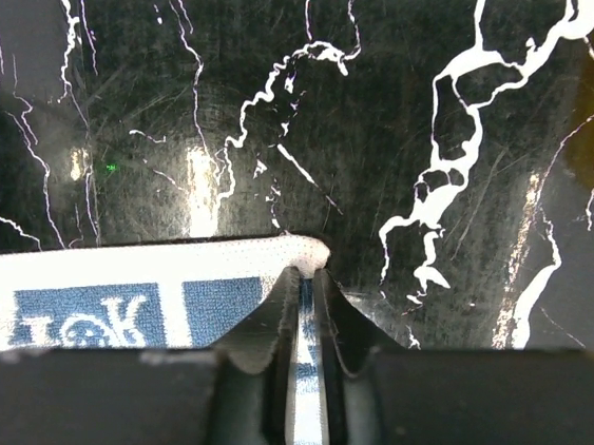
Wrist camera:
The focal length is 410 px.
[INFO] measured depth of pixel (x=407, y=128) (m): 0.132
[INFO] pixel (x=435, y=231)/pixel (x=478, y=21) closer to camera: pixel (x=478, y=21)
[INFO] depth reading for pixel (x=262, y=120) (m): 0.137
[INFO] real distance pixel (x=435, y=231) to pixel (x=407, y=128) (m): 0.037
